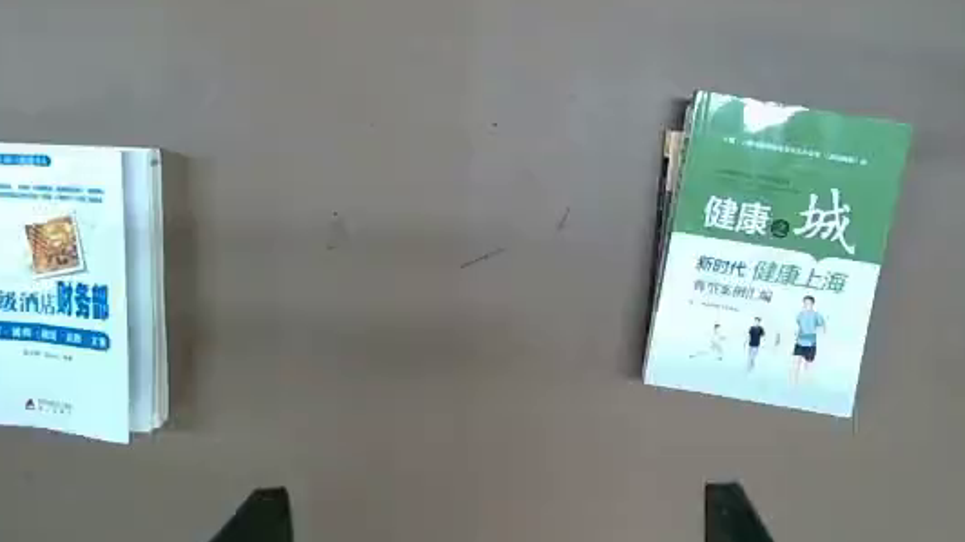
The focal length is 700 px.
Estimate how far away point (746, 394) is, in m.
0.574
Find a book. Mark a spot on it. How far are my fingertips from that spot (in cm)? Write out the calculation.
Where the fingertips would meet: pixel (504, 488), depth ≈ 15.6 cm
Book: pixel (62, 265), depth ≈ 56.7 cm
Ahead = object depth - fingertip depth = 56.7 - 15.6 = 41.1 cm
Right of the fingertips ≈ -38.3 cm
Down from the fingertips ≈ -3.6 cm
Distance = √(ahead² + right² + down²) = √(41.1² + (-38.3)² + (-3.6)²) = 56.3 cm
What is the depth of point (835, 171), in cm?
55.1
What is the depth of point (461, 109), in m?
0.586
